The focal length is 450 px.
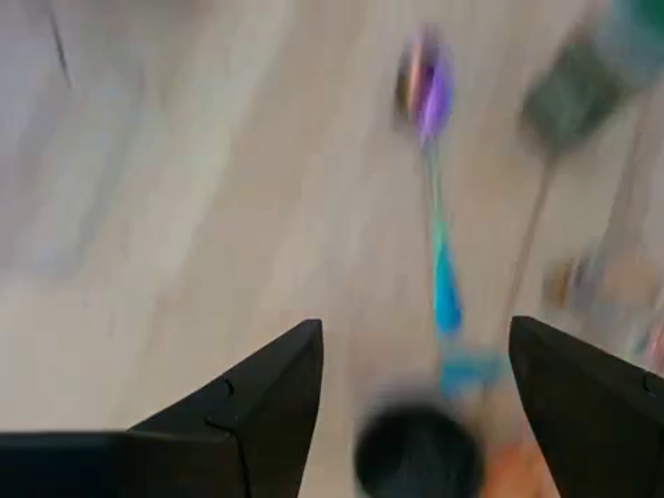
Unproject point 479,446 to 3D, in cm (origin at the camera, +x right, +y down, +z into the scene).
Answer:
(8.6, 11.5, 25.2)

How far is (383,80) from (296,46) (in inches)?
2.47

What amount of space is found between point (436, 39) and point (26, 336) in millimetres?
315

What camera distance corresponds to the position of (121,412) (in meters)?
0.263

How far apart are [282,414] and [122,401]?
0.226 meters

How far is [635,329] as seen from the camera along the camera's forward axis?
0.858ft

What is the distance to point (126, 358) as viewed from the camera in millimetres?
268

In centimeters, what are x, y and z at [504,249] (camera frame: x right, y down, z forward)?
(10.9, 0.0, 27.3)

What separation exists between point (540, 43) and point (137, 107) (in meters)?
0.272

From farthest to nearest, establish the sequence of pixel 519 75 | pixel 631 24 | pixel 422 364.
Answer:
pixel 519 75, pixel 422 364, pixel 631 24

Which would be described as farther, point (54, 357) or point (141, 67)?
point (141, 67)

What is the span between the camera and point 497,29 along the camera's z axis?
30.1 centimetres

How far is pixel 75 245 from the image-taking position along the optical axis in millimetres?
281

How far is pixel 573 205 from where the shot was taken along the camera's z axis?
27.7 cm

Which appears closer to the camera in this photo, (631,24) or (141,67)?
(631,24)

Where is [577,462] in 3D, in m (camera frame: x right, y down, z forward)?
(0.042, 0.037, 0.072)

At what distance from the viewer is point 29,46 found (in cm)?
30.6

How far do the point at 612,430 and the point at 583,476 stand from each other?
0.014 metres

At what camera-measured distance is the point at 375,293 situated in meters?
0.271

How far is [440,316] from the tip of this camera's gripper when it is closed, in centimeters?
16.7

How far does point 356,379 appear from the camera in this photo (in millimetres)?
262

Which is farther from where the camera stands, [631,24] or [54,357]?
[54,357]

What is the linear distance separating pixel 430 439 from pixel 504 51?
25.6 centimetres

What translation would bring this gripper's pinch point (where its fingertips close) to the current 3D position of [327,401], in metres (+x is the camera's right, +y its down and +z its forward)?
(-0.022, 0.069, 0.152)

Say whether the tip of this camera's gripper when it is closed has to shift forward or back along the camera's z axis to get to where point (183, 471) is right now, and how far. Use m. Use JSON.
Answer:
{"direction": "back", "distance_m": 0.061}

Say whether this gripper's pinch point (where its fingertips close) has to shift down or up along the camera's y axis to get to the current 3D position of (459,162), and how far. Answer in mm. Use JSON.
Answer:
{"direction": "up", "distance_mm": 76}

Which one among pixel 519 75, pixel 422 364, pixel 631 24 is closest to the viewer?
pixel 631 24
